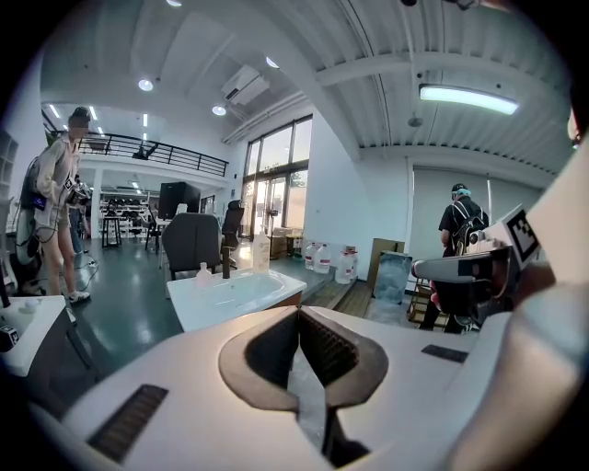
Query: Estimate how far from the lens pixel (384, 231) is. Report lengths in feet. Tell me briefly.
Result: Pixel (384, 231) sits about 8.1 ft away.
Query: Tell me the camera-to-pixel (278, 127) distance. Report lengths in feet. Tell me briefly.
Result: 14.7 ft.
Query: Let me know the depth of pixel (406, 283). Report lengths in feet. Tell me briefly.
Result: Roughly 5.9 ft from the viewpoint.
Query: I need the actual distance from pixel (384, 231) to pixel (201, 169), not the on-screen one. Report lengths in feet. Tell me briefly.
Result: approx 21.7 ft
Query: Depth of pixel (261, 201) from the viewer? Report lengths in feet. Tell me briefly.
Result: Around 15.7 ft.
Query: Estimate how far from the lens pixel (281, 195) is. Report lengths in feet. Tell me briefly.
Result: I'd say 14.2 ft.
